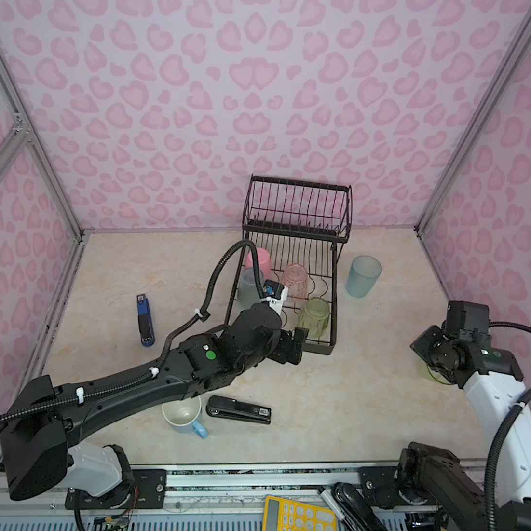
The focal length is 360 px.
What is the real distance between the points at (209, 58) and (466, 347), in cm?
80.8
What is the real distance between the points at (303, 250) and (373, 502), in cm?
66.8
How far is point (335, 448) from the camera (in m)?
0.809
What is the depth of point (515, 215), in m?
0.877
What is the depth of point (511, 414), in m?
0.472
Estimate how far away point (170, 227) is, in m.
1.258
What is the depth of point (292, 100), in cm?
93.8
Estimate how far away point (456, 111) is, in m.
0.954
